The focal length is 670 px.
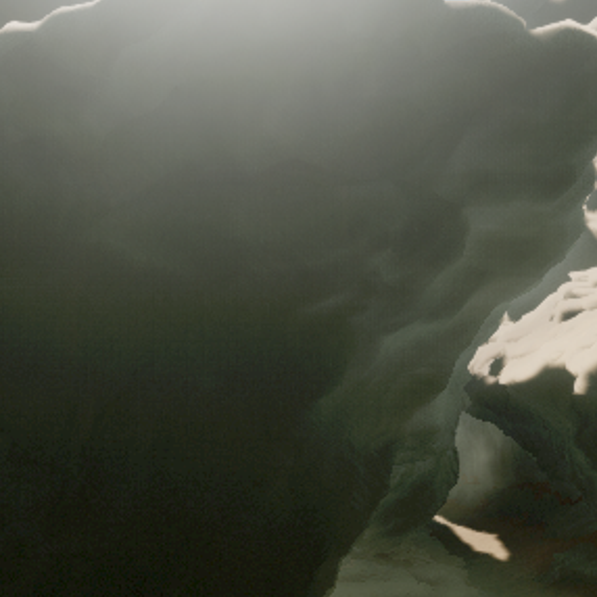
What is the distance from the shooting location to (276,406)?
11741 mm

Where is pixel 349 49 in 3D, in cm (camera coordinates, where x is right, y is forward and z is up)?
(94, 1259, 441)

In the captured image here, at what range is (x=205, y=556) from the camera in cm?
1048

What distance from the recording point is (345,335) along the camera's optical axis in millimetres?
12960

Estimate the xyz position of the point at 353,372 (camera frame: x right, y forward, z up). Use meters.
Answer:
(1.20, 14.18, -1.63)

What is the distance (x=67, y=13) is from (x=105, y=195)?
145 inches

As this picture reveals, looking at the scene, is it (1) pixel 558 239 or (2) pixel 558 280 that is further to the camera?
(2) pixel 558 280

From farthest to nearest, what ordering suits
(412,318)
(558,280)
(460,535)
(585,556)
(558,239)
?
(558,280) > (460,535) > (585,556) > (558,239) > (412,318)

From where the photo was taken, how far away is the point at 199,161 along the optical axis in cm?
1263

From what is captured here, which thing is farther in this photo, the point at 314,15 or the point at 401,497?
the point at 401,497

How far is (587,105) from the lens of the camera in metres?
12.4

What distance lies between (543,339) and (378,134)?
24383mm

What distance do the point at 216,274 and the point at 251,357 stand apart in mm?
1649

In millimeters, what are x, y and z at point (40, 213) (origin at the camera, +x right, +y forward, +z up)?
(-5735, 15250, 1810)

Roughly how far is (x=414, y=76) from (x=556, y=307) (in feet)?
89.3

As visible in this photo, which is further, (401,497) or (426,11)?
(401,497)

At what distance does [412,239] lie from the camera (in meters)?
11.9

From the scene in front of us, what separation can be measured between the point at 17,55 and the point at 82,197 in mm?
2936

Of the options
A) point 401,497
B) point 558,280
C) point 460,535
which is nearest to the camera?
point 401,497

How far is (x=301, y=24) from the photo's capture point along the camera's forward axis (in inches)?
480

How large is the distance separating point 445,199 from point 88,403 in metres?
7.61

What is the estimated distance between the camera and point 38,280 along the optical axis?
13.9 m

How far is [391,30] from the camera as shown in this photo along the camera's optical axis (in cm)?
1328
